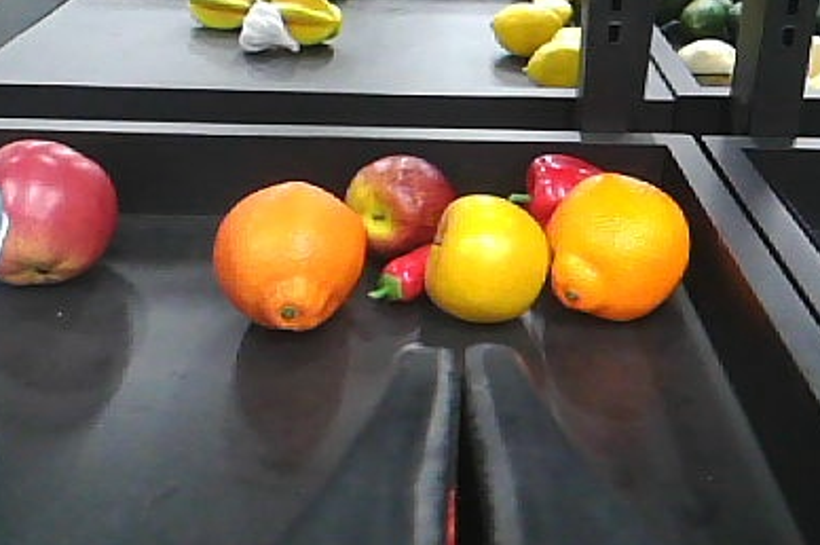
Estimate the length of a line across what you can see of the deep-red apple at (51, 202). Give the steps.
Actual size ≈ 9.5 cm
Endpoints: (44, 139), (61, 280)
Size in pixels = √((61 − 44)² + (280 − 139)²) = 142 px
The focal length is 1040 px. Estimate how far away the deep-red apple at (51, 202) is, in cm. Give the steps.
Depth = focal length × actual size ÷ size in pixels = 1040 × 9.5 ÷ 142 = 69.6 cm
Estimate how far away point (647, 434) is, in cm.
58.7
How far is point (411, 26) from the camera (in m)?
1.380
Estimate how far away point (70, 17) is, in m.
1.363
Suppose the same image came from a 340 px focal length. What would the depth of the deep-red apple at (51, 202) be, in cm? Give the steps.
Depth = focal length × actual size ÷ size in pixels = 340 × 9.5 ÷ 142 = 22.7 cm
